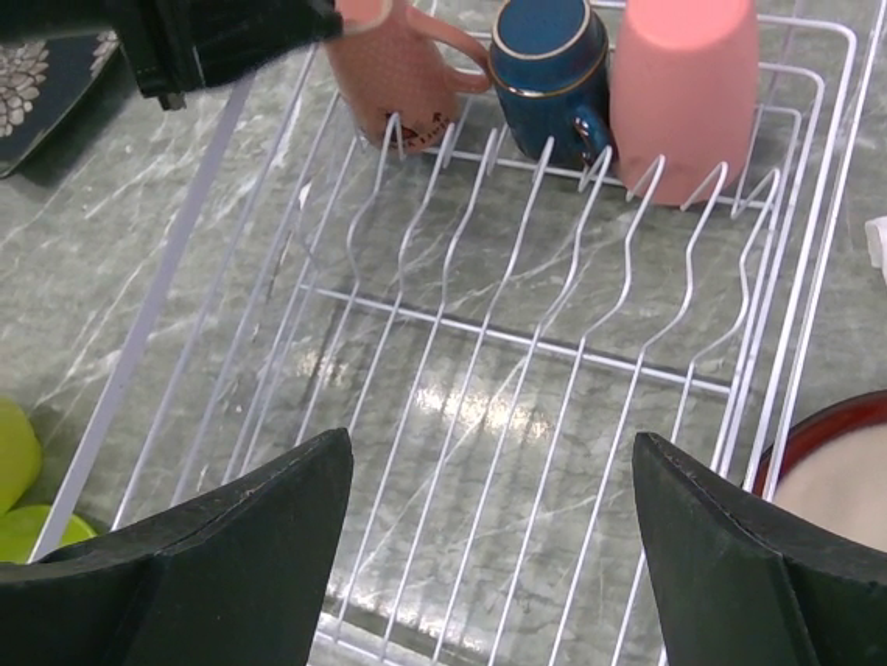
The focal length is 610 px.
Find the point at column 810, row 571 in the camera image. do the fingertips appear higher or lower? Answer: higher
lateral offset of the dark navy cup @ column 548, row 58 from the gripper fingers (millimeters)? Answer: right 23
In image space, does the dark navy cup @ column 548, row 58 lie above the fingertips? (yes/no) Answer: yes
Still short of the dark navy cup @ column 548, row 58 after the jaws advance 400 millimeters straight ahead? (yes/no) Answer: no
